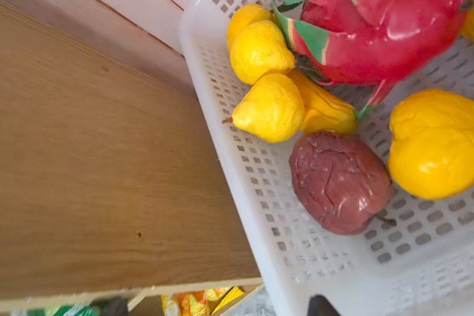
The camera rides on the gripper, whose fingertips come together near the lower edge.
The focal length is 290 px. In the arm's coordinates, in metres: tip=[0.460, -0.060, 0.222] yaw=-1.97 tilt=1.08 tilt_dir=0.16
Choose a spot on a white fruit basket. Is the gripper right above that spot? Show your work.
White fruit basket: at (271, 251)
Where the gripper would land: (383, 286)
Error right in the image ≈ -0.043 m
Error up in the image ≈ 0.022 m
Image right, in the arm's axes = (cos(yaw), sin(yaw)) = (cos(-1.97), sin(-1.97)) = (-0.389, -0.921)
Image up, in the arm's axes = (-sin(yaw), cos(yaw)) = (0.921, -0.389)
Move = error right × image right + error up × image up = -0.043 × (-0.389, -0.921) + 0.022 × (0.921, -0.389) = (0.037, 0.031) m
New position = tip + move = (0.460, -0.060) + (0.037, 0.031) = (0.497, -0.029) m
Length of the move = √(0.037² + 0.031²) = 0.048 m
Lined up (within 0.02 m)? 0.048 ≥ 0.02, so no
